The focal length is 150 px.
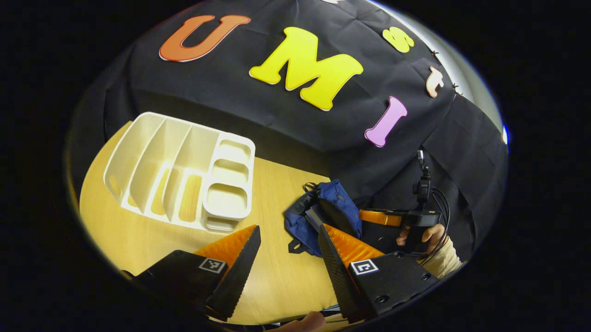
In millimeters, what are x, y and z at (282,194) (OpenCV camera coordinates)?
(-46, 113, 532)

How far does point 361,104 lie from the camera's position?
498mm

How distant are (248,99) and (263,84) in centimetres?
7.4

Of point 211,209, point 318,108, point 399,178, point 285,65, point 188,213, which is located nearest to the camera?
point 211,209

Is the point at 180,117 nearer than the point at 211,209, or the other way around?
the point at 211,209

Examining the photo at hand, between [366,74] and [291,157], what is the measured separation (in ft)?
1.710

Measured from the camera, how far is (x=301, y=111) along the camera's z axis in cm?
48.7

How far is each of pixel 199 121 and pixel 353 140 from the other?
2.152 feet

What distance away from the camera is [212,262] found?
0.058m

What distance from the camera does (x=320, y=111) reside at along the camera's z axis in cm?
50.2

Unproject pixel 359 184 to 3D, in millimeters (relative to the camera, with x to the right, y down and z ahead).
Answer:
(389, 114, 812)

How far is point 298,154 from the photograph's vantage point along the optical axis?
644mm

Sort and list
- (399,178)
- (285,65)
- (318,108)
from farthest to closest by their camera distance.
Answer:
(399,178) → (318,108) → (285,65)

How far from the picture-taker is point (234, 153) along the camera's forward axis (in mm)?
309

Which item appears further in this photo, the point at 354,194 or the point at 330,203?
the point at 354,194

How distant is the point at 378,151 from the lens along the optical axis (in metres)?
0.703

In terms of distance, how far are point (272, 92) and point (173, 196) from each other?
453 millimetres

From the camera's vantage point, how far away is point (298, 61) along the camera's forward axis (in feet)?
1.130

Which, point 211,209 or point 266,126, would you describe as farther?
point 266,126

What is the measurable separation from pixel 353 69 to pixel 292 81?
0.242 m

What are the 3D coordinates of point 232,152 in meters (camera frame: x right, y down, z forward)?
(-0.141, -0.040, 0.307)

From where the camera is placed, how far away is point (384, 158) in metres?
0.736

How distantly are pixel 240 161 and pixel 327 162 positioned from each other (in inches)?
19.48
